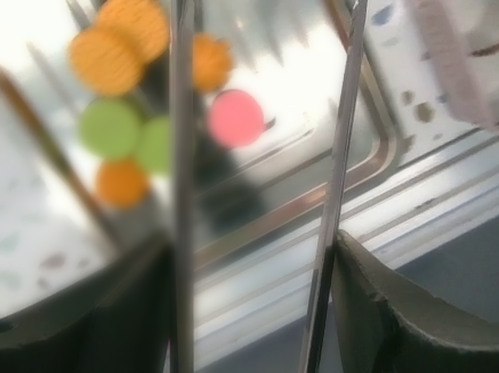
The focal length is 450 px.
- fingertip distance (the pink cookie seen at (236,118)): 19.8 centimetres
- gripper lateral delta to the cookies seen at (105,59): Left 10.4 centimetres
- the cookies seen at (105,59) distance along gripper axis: 16.6 centimetres
